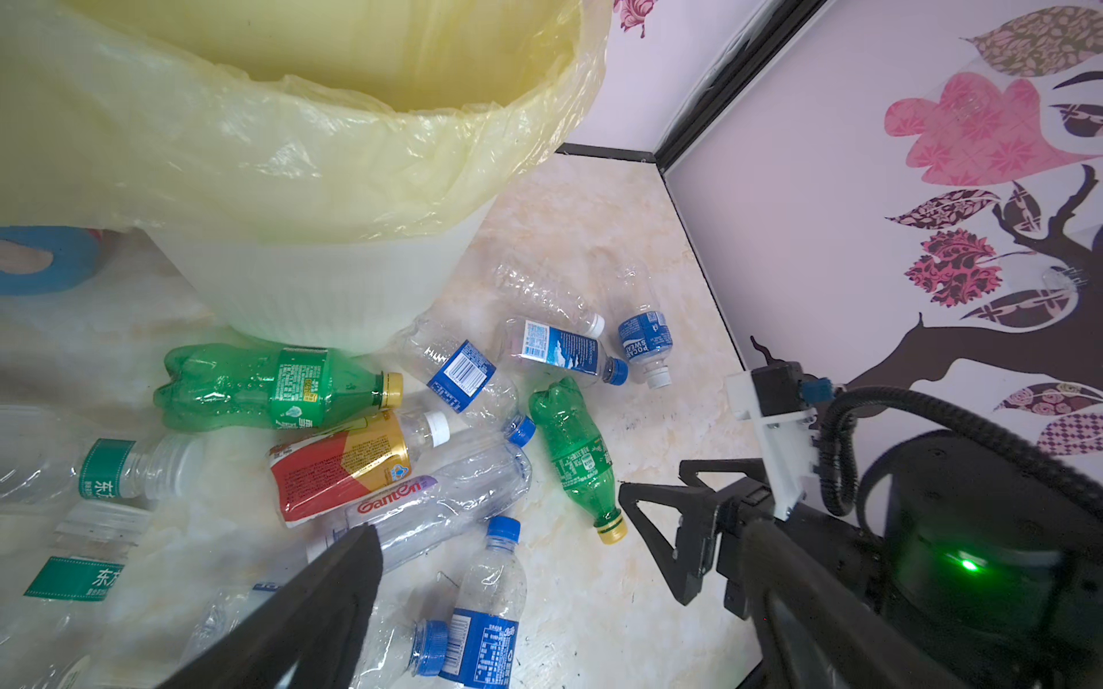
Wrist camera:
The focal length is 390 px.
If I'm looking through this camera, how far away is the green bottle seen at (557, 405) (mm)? 404
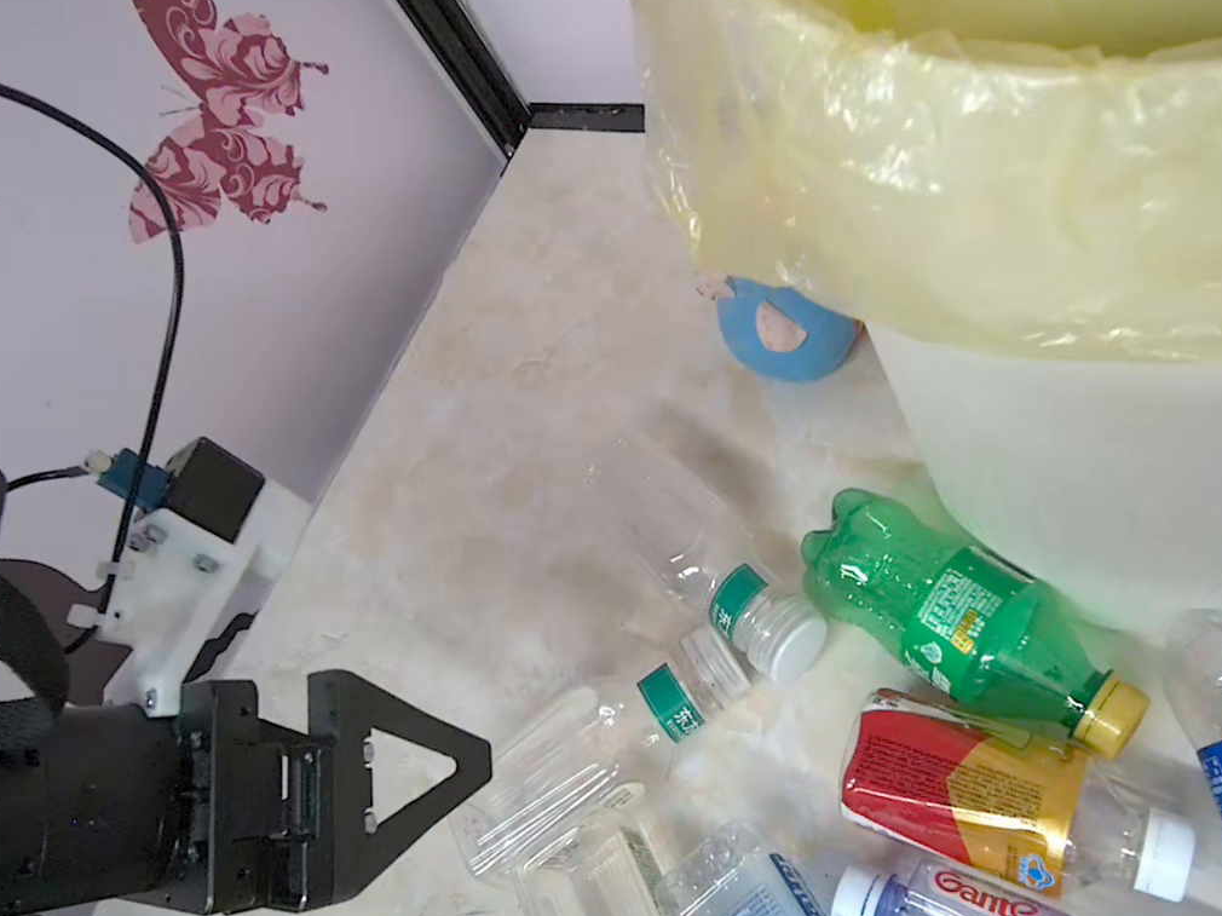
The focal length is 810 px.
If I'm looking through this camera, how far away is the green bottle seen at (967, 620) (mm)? 346
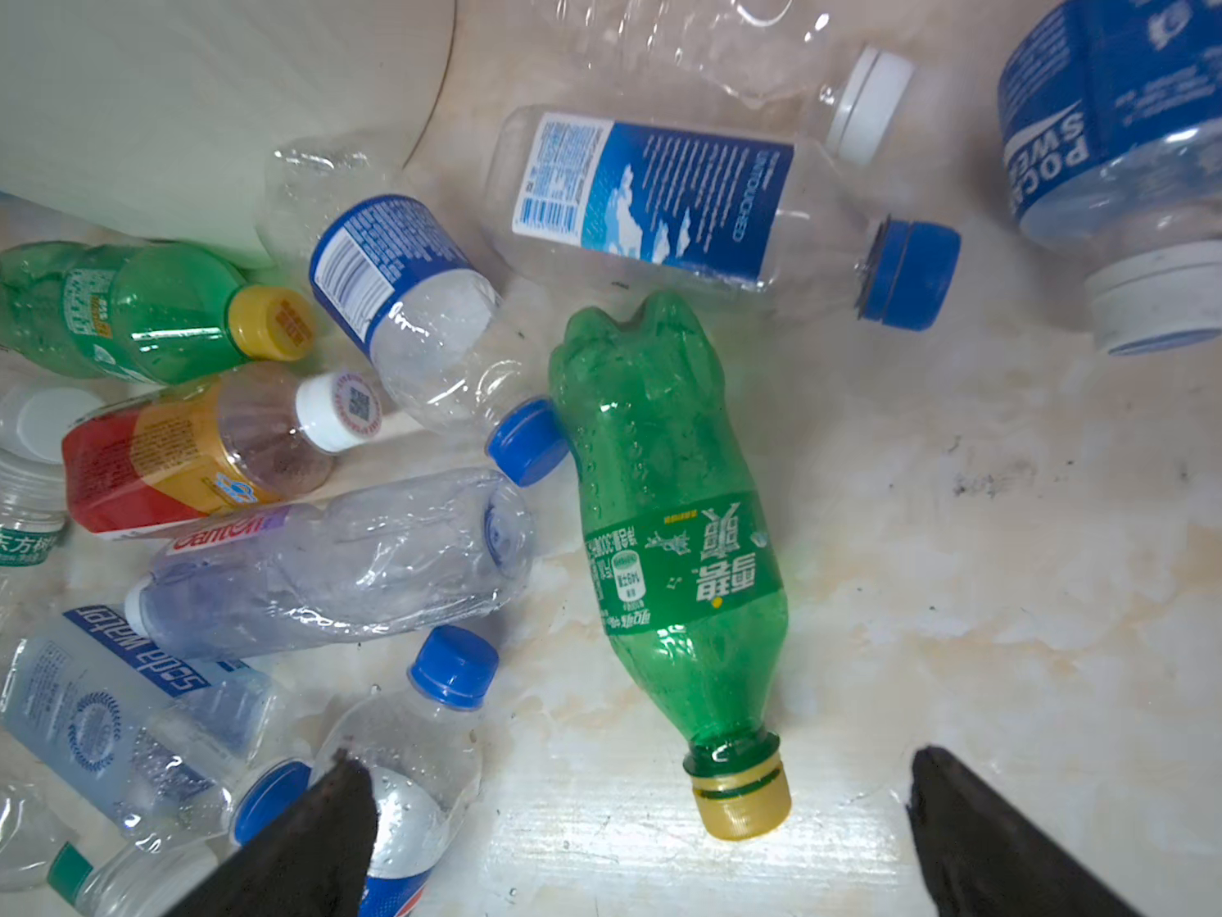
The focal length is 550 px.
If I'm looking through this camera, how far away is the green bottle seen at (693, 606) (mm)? 162
